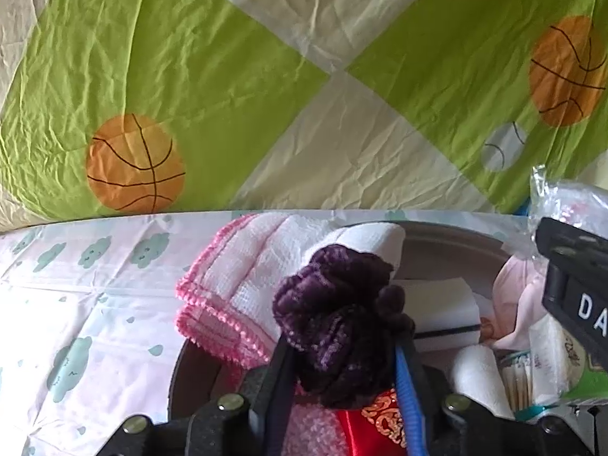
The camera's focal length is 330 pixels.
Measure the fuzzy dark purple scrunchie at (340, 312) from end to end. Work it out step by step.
Actual size ~ 5.8 cm
Opposite edges: (317, 250), (375, 395)
Size in the image = sqrt((375 - 317)**2 + (395 - 250)**2) = 156 px
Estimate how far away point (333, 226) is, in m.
0.20
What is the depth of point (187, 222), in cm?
37.5
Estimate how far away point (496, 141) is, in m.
0.35
